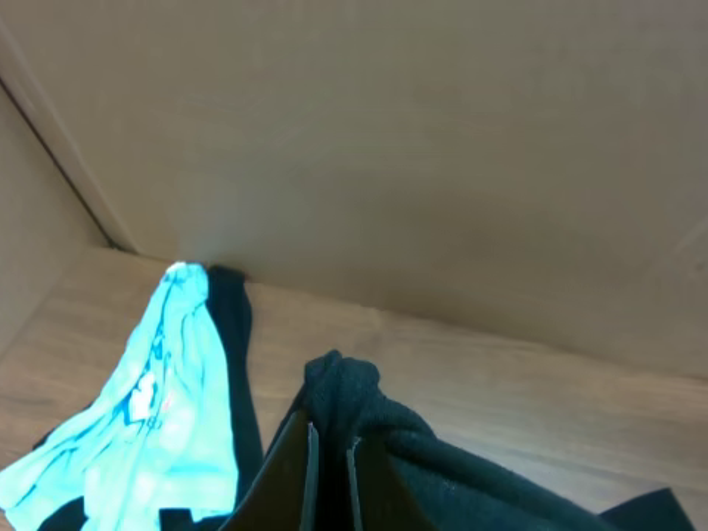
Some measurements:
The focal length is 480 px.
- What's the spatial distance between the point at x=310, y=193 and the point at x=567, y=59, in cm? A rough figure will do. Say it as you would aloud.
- twenty-nine centimetres
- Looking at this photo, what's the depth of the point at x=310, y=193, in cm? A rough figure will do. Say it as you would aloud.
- fifty-five centimetres
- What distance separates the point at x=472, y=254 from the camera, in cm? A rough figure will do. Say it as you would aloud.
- fifty-seven centimetres
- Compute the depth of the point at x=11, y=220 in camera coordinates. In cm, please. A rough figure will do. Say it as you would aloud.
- sixty-one centimetres
